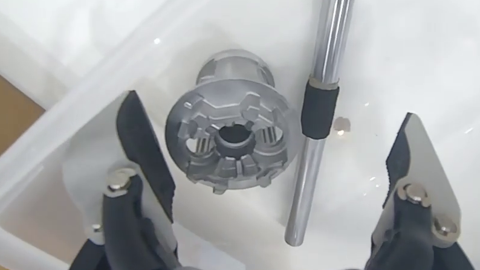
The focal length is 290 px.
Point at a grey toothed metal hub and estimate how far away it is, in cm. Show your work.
Pixel: (231, 131)
Opposite edges: (188, 92), (288, 164)
Size in pixels = √((288 − 188)² + (164 − 92)²) = 123 px
Real size ≈ 5.0 cm
Depth = focal length × real size ÷ size in pixels = 290 × 5.0 ÷ 123 = 11.8 cm
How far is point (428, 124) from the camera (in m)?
0.195
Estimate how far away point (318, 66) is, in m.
0.158
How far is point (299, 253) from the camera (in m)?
0.255
